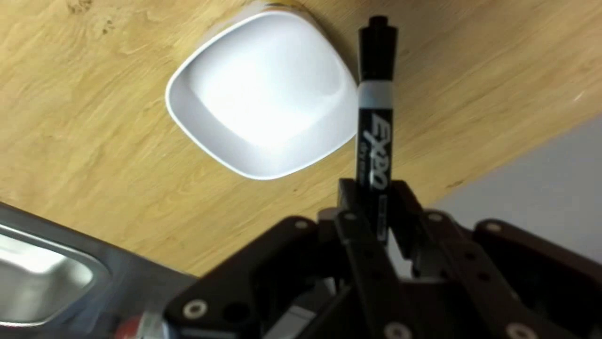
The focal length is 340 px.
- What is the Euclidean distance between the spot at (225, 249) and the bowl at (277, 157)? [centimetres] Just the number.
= 25.4
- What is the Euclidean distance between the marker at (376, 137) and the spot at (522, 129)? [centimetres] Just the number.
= 42.6
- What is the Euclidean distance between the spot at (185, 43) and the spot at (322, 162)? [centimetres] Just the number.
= 22.7
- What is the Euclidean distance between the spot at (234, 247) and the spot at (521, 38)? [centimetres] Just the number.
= 50.4
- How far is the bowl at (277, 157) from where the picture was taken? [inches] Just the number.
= 16.5
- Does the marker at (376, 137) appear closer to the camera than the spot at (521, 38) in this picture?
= Yes
